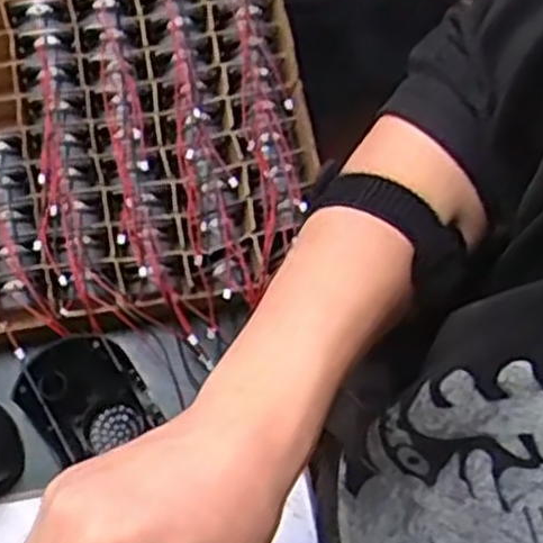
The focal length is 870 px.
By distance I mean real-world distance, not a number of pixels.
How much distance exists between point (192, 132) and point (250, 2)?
0.128m

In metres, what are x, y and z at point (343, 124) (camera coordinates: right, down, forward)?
(0.074, -0.156, 0.965)

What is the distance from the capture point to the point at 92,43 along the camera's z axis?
72.4cm

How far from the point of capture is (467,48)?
40.6 centimetres

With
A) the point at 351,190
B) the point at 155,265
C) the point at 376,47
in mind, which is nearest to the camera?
the point at 351,190

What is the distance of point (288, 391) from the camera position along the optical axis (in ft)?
1.070

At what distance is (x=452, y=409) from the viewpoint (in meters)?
0.362

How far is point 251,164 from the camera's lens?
0.704 m

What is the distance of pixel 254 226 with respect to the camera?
0.691m

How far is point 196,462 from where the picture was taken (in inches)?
11.45

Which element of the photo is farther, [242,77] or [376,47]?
[376,47]

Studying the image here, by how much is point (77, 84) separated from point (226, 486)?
50.1 cm

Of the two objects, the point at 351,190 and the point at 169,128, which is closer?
the point at 351,190

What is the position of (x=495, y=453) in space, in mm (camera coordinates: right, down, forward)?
(88, 73, 354)

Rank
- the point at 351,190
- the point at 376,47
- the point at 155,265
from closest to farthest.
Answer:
the point at 351,190 → the point at 155,265 → the point at 376,47

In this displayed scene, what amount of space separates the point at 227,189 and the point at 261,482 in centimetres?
42.6

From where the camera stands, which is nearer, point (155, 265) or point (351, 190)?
point (351, 190)

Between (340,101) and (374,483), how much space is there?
0.589 meters

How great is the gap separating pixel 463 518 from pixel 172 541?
0.501 feet

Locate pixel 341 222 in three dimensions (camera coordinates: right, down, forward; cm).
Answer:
(2.9, -2.1, 38.1)

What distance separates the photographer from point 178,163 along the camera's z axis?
0.697 meters

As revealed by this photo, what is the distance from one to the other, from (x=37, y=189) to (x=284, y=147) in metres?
0.200

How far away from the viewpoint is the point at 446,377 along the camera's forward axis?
357 mm
